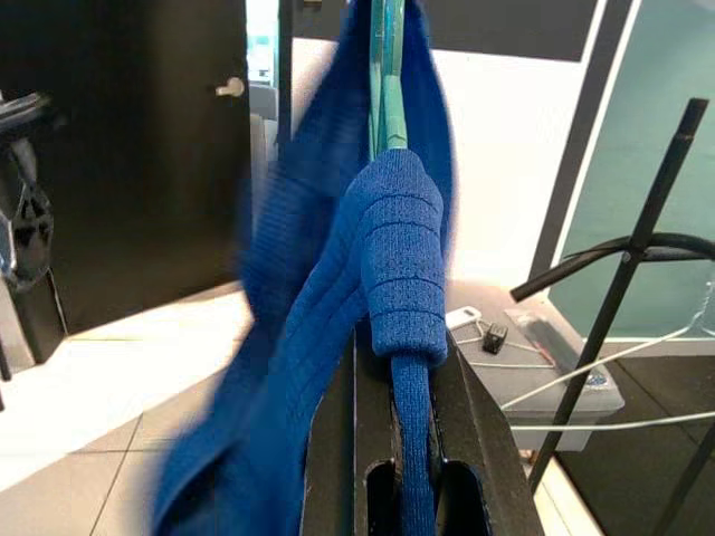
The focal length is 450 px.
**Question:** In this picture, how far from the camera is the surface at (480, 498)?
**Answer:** about 0.062 metres

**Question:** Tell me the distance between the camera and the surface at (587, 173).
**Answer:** about 1.219 metres

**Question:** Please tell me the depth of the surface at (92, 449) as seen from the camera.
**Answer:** about 1.136 metres

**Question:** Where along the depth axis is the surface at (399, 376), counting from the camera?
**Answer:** about 0.076 metres

